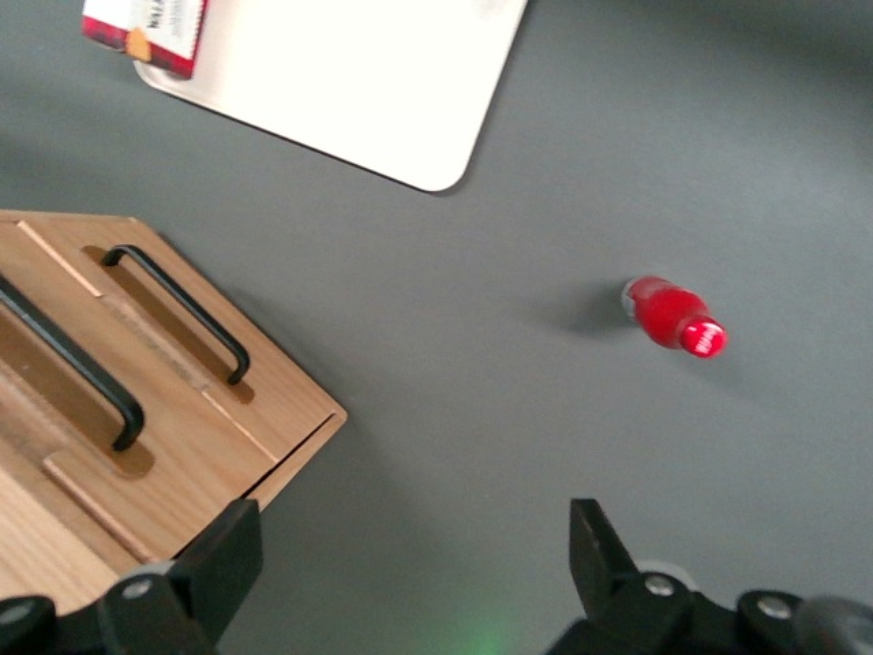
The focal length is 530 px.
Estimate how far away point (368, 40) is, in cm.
53.5
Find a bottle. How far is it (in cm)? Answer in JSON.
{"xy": [673, 314], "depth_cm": 40.9}
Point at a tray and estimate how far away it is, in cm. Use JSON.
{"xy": [368, 88], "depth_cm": 54.4}
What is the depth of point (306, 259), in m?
0.594
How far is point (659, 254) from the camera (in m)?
0.539
